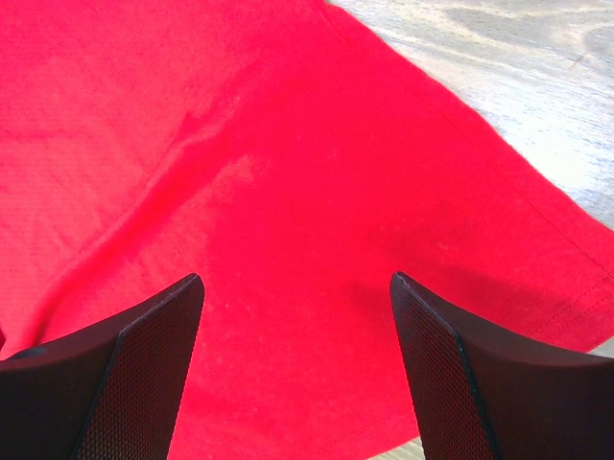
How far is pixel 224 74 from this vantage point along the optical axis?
0.218m

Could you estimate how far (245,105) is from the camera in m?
0.216

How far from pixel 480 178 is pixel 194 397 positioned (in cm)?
24.0

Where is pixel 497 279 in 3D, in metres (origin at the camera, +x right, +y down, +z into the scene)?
(0.093, 0.023, 0.185)

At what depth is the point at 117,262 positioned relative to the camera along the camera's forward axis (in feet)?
0.904

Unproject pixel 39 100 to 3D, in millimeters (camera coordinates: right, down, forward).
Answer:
(-200, -98, 276)

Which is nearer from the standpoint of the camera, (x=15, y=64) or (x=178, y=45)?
(x=178, y=45)

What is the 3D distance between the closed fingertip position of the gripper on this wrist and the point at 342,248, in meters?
0.068

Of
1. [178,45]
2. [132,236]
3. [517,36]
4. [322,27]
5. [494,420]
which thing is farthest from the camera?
[132,236]

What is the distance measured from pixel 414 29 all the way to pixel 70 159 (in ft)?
0.827

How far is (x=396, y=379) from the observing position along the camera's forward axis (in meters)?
0.214

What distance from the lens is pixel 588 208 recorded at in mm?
166

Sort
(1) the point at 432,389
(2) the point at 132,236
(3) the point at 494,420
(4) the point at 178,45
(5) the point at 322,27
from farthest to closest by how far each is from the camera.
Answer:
(2) the point at 132,236 > (4) the point at 178,45 > (5) the point at 322,27 > (1) the point at 432,389 > (3) the point at 494,420

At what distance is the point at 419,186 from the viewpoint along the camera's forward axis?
7.49 inches

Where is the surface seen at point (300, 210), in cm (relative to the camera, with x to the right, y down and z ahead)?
(-0.5, -1.2, 21.6)

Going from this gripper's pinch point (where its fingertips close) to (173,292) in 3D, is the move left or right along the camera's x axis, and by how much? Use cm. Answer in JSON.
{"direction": "left", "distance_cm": 3.9}

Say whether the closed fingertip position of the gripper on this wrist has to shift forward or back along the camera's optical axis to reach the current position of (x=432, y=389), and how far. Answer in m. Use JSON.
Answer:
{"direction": "back", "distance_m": 0.049}

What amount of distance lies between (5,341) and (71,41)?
0.282m

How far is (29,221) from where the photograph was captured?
0.307 m

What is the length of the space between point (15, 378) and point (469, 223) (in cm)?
18.0

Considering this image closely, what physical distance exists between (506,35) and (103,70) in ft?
0.792

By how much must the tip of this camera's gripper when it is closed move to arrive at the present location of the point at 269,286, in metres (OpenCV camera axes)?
(-0.019, 0.014, 0.085)

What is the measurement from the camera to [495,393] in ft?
0.214

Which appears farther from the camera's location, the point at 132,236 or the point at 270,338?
the point at 132,236

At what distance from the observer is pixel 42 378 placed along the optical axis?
0.062m

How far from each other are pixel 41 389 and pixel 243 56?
19.5cm

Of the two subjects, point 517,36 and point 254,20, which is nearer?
point 517,36
